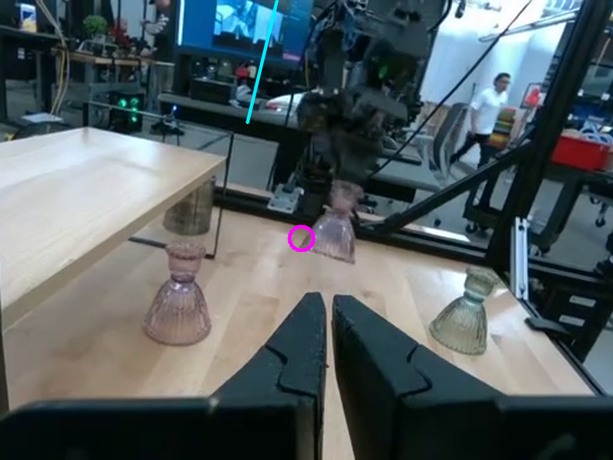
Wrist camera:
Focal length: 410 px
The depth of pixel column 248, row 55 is 126.3 centimeters.
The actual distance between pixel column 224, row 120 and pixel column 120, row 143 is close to 62.1 centimeters.
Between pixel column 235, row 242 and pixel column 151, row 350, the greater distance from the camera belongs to pixel column 235, row 242.
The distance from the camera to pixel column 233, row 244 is 64.5 centimeters.
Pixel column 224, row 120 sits 108.2 centimeters from the camera.
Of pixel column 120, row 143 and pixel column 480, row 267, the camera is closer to pixel column 120, row 143.
